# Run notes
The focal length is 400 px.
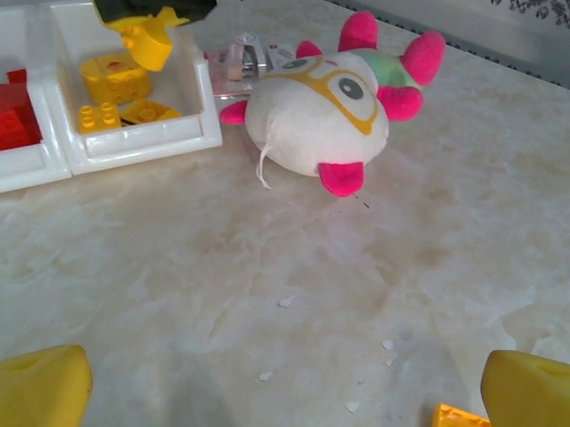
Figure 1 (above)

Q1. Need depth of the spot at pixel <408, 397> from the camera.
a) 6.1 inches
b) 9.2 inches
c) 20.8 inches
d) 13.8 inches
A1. b

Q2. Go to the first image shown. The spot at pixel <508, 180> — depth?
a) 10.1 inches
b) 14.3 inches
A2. b

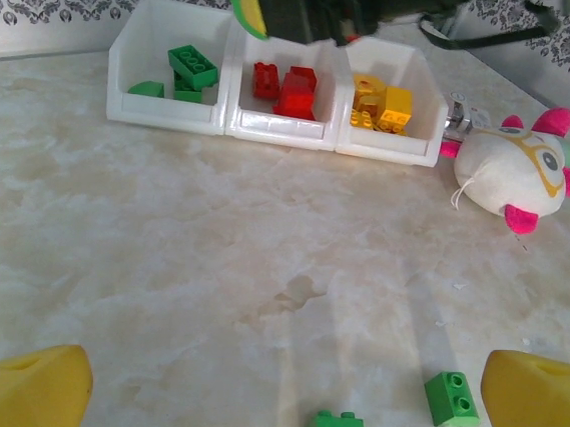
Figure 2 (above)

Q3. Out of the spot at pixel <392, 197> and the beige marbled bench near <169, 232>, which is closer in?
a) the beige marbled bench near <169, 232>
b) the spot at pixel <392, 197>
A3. a

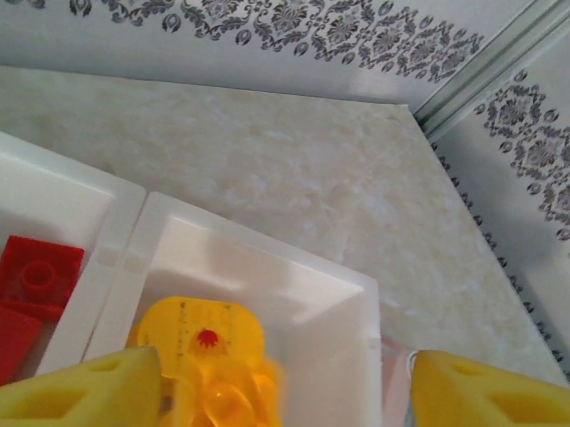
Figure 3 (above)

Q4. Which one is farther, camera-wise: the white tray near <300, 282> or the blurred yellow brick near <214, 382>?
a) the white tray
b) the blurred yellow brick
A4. a

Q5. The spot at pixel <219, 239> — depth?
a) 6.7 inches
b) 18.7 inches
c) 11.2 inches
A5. a

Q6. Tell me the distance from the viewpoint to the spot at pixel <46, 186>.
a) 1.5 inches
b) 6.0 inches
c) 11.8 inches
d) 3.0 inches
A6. b

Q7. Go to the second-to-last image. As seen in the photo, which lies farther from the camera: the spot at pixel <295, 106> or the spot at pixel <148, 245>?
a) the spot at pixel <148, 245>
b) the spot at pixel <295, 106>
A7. b

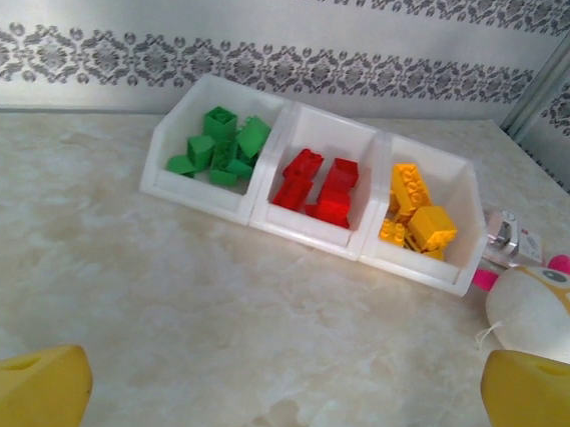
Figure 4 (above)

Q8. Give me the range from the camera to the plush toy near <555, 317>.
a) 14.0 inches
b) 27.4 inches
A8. a

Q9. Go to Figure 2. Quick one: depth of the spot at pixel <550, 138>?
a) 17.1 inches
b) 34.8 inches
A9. a

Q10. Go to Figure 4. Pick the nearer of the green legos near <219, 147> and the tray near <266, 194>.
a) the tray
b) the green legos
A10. a

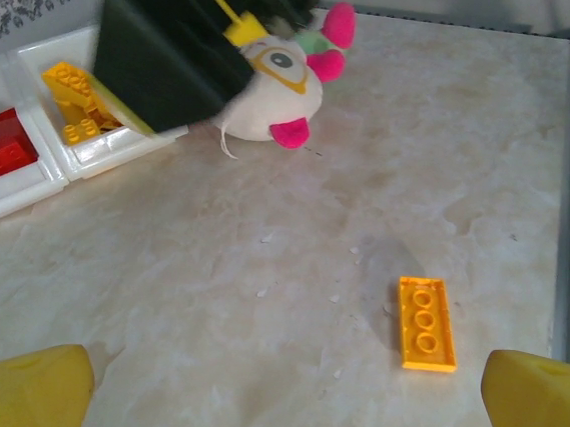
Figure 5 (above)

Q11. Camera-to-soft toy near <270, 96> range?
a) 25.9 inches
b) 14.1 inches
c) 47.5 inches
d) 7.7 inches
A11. b

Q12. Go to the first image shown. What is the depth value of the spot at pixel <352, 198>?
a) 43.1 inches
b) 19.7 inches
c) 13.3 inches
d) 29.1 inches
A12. c

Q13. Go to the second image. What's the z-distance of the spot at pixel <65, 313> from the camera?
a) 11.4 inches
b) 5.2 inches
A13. a

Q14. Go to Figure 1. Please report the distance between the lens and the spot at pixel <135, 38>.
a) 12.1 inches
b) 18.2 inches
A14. a

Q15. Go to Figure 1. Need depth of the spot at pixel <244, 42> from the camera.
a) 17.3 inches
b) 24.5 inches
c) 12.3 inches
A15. a

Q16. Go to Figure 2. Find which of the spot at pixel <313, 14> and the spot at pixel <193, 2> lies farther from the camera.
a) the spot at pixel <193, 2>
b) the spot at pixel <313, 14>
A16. a

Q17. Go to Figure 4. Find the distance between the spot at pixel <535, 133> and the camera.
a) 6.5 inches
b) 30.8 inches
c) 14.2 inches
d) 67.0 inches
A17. b

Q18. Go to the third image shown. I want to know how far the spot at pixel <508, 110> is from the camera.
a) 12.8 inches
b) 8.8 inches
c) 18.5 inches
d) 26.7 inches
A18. c

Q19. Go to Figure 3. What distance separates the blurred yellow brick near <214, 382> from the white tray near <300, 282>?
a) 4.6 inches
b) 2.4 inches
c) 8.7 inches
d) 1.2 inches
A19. b

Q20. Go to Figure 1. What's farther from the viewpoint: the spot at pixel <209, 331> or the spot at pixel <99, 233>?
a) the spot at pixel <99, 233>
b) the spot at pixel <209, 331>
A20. a

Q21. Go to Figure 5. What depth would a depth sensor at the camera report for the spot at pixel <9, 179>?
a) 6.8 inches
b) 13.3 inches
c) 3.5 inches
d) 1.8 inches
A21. b

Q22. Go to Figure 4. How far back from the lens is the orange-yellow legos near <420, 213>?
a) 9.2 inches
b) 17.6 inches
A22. b

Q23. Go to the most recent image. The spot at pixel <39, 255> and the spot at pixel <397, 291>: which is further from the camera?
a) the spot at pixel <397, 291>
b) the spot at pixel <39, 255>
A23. b

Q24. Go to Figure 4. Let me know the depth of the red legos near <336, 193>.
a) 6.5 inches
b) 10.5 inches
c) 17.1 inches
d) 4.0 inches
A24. c

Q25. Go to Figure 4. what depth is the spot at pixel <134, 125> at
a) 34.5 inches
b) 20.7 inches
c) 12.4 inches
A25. b

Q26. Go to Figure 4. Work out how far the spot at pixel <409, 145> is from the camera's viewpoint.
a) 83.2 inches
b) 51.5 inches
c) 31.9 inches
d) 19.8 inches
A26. d

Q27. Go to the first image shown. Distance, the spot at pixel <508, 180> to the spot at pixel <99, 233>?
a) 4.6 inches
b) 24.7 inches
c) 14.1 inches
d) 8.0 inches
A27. c

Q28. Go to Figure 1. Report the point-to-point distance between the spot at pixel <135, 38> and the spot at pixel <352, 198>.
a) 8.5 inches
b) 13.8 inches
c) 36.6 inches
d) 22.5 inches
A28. a

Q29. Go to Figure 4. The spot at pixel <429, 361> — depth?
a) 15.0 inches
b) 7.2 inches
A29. a

